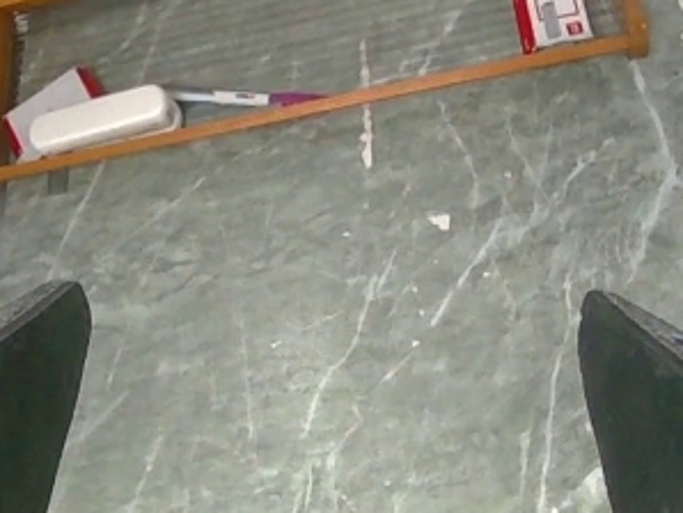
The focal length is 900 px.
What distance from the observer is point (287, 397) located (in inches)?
22.39

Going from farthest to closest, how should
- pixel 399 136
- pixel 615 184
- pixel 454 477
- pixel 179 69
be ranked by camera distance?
pixel 179 69, pixel 399 136, pixel 615 184, pixel 454 477

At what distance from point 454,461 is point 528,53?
10.59 inches

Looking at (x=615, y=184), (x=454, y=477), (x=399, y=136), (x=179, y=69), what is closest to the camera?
(x=454, y=477)

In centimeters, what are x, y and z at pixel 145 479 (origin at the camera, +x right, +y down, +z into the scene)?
(-12.3, 13.9, 57.2)

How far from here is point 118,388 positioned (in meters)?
0.60

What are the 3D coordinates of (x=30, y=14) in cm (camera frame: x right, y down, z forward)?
(-25.8, -20.1, 73.0)

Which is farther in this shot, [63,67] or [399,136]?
[63,67]

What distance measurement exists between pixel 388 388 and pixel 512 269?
0.11 meters

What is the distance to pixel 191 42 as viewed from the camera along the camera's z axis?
68.3 cm

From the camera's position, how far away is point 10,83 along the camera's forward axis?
27.70 inches

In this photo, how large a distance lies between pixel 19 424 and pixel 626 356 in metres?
0.08

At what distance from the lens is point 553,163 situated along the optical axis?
0.58 metres

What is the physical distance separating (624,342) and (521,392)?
420mm

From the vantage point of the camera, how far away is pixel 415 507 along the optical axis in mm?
529

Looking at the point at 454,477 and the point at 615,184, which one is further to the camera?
the point at 615,184

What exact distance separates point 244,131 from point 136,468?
0.791 feet

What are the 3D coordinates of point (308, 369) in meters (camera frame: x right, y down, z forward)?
(-0.021, 0.070, 0.572)

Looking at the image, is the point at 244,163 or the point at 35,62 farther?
the point at 35,62

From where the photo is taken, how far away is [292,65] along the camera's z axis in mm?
654

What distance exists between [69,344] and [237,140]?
0.52m

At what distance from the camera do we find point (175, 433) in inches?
22.72

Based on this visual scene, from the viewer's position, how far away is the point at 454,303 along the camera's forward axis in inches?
22.27
